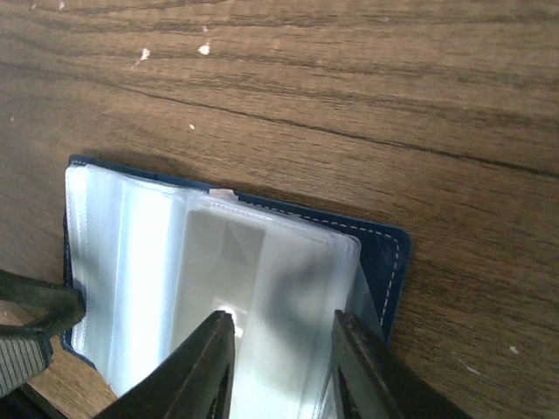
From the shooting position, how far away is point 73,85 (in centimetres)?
17.1

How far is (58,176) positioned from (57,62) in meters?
0.060

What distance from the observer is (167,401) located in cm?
5.3

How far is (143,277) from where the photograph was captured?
0.444ft

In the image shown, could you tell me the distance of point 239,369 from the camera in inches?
4.49

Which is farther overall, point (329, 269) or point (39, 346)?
point (39, 346)

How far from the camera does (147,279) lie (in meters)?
0.135

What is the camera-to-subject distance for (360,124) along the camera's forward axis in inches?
4.22

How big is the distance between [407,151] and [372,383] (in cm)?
6.6

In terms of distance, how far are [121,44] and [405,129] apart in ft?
0.433

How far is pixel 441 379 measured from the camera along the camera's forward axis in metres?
0.100

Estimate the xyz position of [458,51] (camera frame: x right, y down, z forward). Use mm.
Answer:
(50, -44, 94)

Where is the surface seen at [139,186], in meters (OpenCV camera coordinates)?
(-0.053, -0.009, 0.130)

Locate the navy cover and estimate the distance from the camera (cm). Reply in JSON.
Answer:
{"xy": [384, 253], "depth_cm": 10.4}

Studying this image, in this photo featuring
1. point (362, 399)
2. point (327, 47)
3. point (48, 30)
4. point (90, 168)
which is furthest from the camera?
point (48, 30)

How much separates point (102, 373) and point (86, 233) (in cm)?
6.7

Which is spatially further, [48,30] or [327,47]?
[48,30]

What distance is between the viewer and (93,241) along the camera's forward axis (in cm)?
15.3
